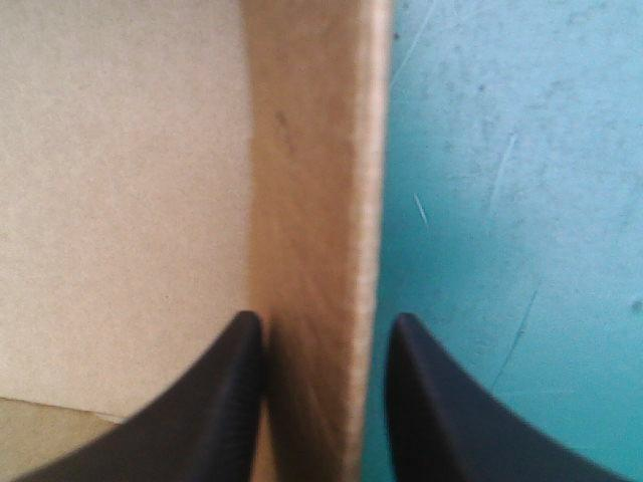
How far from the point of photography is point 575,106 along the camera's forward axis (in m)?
0.154

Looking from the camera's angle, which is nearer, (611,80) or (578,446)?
(611,80)

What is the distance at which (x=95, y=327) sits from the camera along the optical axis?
193 millimetres

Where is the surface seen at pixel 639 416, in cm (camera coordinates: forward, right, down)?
(17.1, 10.9, 6.8)

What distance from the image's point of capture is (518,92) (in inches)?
6.12

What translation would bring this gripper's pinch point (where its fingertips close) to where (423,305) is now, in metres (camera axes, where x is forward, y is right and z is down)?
(0.051, 0.035, -0.001)

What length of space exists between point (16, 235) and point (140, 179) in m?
0.055

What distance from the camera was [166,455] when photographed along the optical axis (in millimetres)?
64

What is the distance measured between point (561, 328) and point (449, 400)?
0.105 meters

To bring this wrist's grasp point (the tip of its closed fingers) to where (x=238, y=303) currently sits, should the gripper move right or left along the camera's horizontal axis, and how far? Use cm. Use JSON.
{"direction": "left", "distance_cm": 3.1}

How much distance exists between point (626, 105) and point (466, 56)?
0.164ft

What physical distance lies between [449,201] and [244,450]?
0.099 metres

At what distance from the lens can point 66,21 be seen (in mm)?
170

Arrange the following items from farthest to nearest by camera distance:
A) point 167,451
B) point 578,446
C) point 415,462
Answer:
point 578,446 → point 415,462 → point 167,451

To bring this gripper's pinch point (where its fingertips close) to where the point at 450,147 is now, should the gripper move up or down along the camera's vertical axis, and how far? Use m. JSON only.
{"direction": "up", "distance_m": 0.055}

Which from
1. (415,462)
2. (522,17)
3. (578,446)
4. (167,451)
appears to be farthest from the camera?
(578,446)

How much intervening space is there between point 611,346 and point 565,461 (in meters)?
0.122

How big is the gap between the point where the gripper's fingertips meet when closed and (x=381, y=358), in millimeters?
64

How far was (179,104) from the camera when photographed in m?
0.170

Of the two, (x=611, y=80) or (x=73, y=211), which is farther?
(x=73, y=211)

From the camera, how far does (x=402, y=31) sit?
157 mm

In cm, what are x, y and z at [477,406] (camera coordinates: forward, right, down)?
(8.0, 2.5, 3.0)

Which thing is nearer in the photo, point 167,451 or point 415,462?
point 167,451

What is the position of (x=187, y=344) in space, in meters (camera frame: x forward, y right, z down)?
(0.189, -0.050, 0.048)

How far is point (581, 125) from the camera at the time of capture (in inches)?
6.09

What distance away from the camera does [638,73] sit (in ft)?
0.491

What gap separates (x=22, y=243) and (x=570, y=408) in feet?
0.681
